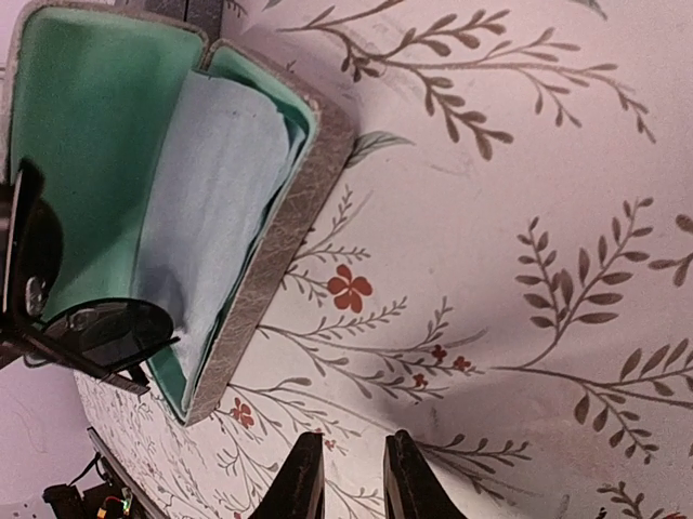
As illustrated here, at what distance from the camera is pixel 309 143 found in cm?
8.7

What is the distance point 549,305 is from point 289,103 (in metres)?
0.08

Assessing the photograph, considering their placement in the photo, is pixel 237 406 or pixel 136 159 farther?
pixel 237 406

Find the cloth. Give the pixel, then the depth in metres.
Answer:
(218, 184), 0.114 metres

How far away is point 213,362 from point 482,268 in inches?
4.16

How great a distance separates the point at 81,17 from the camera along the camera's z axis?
2.99 inches

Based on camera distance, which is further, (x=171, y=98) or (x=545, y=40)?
(x=171, y=98)

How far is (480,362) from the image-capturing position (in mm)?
81

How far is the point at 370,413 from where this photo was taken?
0.10 meters

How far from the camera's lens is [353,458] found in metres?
0.11

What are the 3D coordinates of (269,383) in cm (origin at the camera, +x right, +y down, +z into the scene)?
(-3.0, 4.8, 13.2)

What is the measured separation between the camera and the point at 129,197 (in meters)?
0.13

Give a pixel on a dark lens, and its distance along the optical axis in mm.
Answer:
(109, 330), 119 mm

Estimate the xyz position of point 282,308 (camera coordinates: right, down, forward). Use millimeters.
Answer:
(-22, 17, 122)

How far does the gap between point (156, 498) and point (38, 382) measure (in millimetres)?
441

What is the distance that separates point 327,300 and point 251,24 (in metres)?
0.11

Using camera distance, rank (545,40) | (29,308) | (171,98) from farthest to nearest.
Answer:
(171,98) > (29,308) > (545,40)

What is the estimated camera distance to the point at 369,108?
0.09 metres

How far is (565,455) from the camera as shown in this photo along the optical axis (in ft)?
0.23
